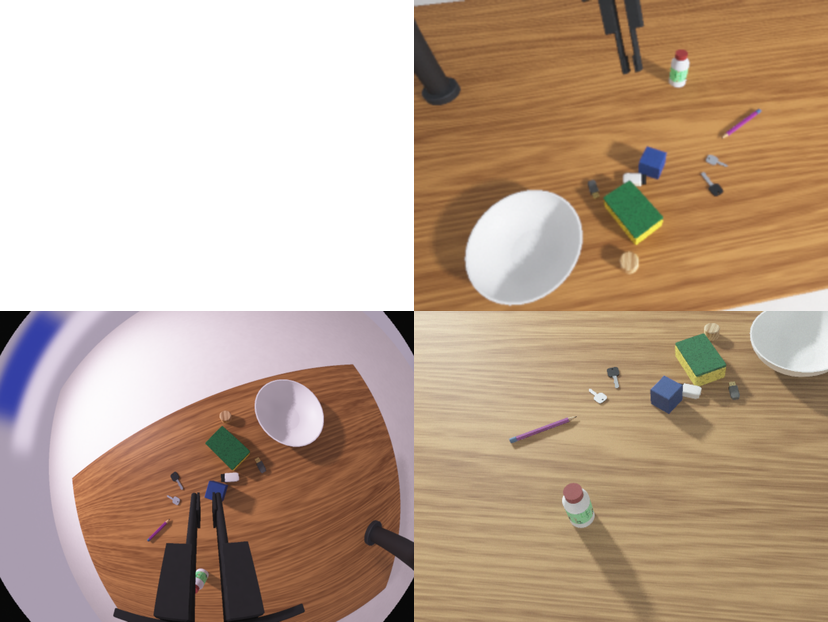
### How far is the plug @ (229,477) away from the key @ (176,479)?
a) 26.4 centimetres
b) 16.0 centimetres
c) 72.2 centimetres
d) 43.7 centimetres
b

### Determine whether the block @ (216,489) or the spot at (83,548) is closer to the camera.
a) the spot at (83,548)
b) the block @ (216,489)
b

### Depth reading at the spot at (225,459)?
a) 35.8 centimetres
b) 18.0 centimetres
c) 71.3 centimetres
a

### i need the depth for the cylinder @ (225,416)
a) 24.0 centimetres
b) 38.1 centimetres
b

### How far apart are the spot at (214,372) and the bowl @ (289,412) in real space, point to point?
a) 50.7 centimetres
b) 23.9 centimetres
c) 107.5 centimetres
d) 11.3 centimetres
c

